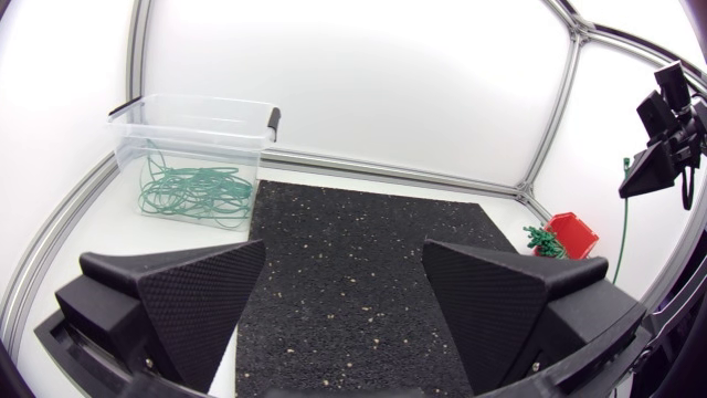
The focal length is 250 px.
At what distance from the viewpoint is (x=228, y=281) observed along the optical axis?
7.3 centimetres

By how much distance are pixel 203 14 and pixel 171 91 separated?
0.203 m

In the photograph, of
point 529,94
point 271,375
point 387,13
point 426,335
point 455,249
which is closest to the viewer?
point 455,249

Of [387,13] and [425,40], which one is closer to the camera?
[387,13]

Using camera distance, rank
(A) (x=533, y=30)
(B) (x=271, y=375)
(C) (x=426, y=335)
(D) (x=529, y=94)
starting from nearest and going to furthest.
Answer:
(B) (x=271, y=375) < (C) (x=426, y=335) < (A) (x=533, y=30) < (D) (x=529, y=94)

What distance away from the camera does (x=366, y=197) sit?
0.553m

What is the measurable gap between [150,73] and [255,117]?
1.150 feet

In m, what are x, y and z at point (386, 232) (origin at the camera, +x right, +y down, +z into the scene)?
(0.081, 0.099, 0.461)

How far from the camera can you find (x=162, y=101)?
1.259ft

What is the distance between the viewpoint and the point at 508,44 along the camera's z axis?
1.827 ft

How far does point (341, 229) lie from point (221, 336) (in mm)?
376

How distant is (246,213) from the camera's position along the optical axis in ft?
1.202

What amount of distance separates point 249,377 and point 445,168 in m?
0.744

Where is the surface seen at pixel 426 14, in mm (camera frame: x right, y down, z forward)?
(207, -409, 498)

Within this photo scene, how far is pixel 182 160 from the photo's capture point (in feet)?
0.966

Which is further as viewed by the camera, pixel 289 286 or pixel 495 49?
pixel 495 49

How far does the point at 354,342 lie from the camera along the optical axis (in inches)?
9.99

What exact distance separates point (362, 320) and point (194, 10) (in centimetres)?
68.8

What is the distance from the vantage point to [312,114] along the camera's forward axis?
1.950 feet

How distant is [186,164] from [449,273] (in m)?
0.342

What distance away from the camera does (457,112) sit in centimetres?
65.3

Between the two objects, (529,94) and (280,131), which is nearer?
(280,131)

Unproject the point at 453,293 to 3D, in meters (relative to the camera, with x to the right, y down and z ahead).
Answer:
(0.038, 0.039, 0.074)
